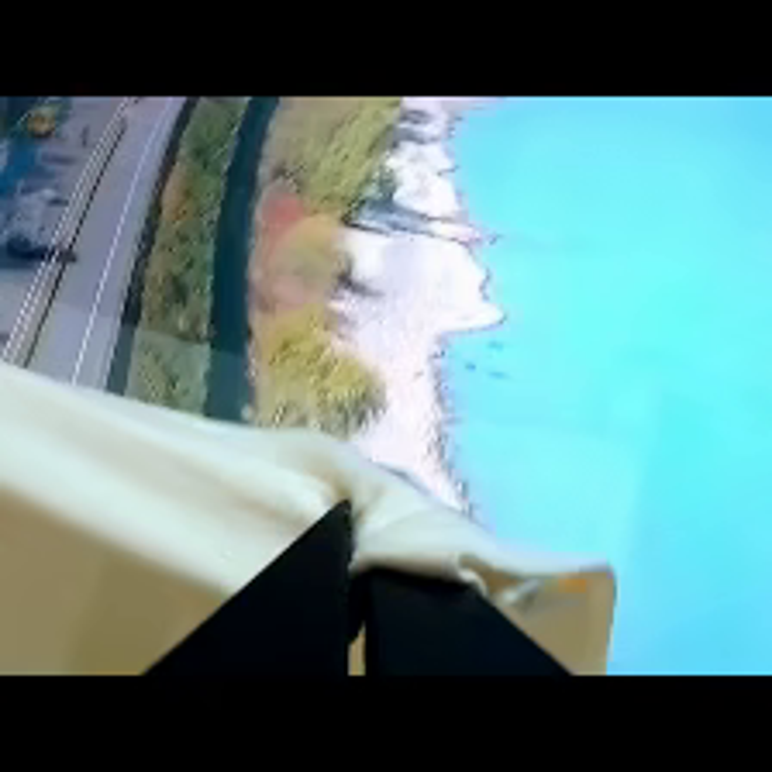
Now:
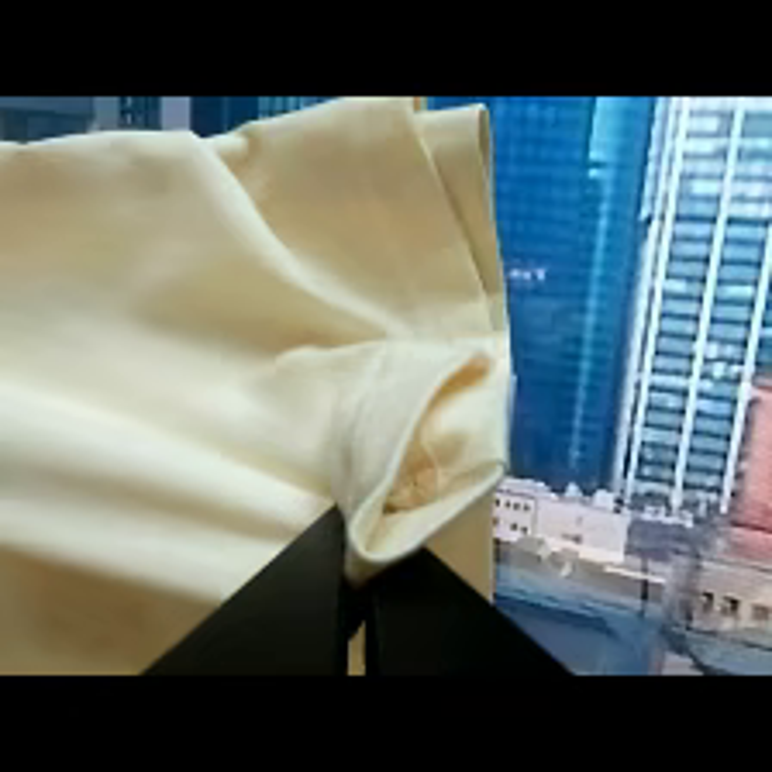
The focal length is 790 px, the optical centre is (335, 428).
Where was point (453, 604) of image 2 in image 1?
on the gripper
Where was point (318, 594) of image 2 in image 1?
on the gripper
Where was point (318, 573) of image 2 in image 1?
on the gripper
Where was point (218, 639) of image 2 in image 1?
on the gripper
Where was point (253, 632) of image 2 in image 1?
on the gripper
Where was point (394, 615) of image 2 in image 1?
on the gripper
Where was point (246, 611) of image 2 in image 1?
on the gripper
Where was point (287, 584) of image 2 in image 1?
on the gripper
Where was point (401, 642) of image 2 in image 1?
on the gripper
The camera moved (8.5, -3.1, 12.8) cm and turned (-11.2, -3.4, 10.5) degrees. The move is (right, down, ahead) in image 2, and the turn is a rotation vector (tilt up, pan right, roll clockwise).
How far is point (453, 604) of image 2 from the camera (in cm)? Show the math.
In image 1: it moves with the camera, so can't triangulate
Estimated depth ≈ 11.1 cm
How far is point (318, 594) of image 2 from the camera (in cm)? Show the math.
In image 1: it moves with the camera, so can't triangulate
Estimated depth ≈ 12.3 cm
